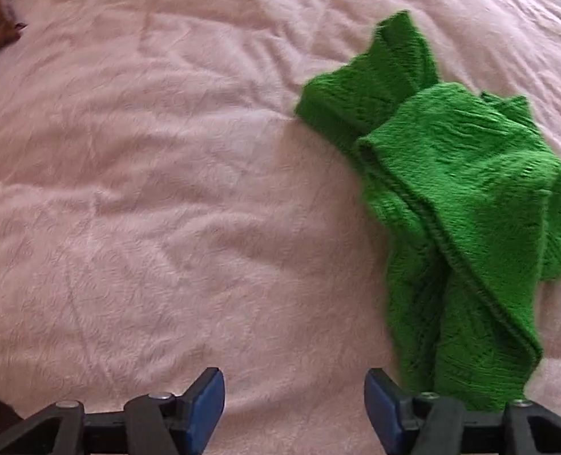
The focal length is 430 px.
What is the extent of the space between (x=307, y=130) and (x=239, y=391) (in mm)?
252

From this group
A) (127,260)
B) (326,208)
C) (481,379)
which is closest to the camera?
(481,379)

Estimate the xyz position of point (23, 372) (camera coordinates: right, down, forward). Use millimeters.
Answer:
(-205, 108, 276)

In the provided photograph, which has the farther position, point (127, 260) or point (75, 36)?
point (75, 36)

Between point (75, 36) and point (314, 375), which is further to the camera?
point (75, 36)

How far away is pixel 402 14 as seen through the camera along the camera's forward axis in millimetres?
342

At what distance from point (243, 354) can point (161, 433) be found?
23.5 cm

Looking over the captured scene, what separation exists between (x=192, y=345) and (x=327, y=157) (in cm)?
20.9

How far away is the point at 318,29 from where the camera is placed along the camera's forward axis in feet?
1.58

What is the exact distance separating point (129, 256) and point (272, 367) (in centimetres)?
14.3

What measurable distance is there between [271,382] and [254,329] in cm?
4.3

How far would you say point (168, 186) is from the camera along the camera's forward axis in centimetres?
35.9

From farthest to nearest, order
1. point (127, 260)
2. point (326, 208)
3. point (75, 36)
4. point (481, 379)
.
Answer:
point (75, 36) → point (326, 208) → point (127, 260) → point (481, 379)

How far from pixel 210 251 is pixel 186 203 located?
0.05 metres

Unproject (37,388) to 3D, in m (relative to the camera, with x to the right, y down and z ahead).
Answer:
(-0.193, 0.121, 0.276)

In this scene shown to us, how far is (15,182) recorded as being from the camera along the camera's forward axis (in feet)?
1.14

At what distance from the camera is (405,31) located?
13.48 inches

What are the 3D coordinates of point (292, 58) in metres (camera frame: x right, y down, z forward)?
(0.012, -0.194, 0.458)

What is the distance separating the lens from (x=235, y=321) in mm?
319

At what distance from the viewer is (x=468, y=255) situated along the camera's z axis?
28.1cm

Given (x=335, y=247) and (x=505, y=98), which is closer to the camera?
(x=335, y=247)

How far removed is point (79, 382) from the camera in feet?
0.92

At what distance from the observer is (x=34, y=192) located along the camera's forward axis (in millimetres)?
340
